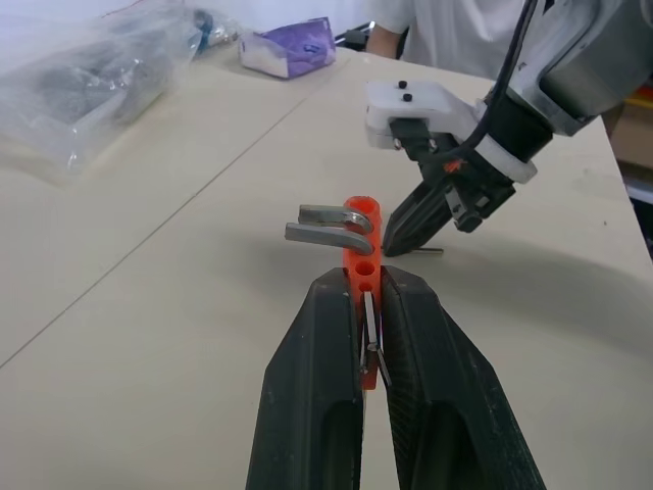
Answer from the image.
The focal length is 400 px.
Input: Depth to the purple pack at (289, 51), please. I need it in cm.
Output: That's 52.2 cm.
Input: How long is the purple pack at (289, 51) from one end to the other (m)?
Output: It measures roughly 0.136 m.
